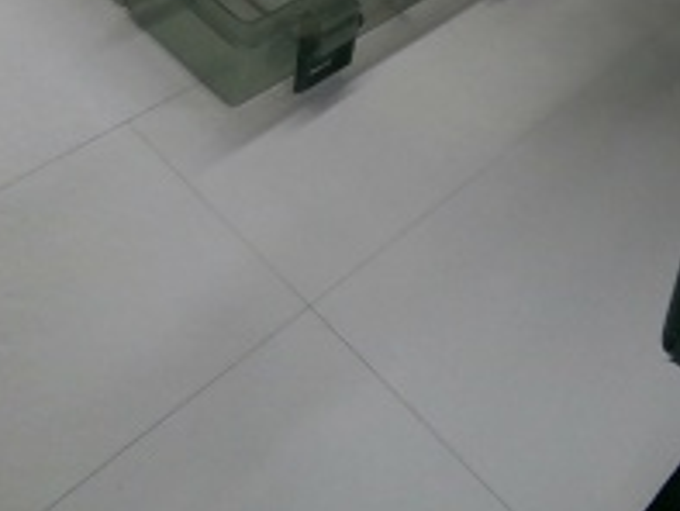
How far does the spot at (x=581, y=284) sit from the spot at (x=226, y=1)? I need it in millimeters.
~173 millimetres.

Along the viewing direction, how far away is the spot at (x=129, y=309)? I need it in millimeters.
~217 millimetres.

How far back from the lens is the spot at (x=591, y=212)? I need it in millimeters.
~282 millimetres.

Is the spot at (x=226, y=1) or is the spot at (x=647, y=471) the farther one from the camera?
The spot at (x=226, y=1).

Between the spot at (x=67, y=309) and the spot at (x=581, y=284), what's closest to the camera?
The spot at (x=67, y=309).

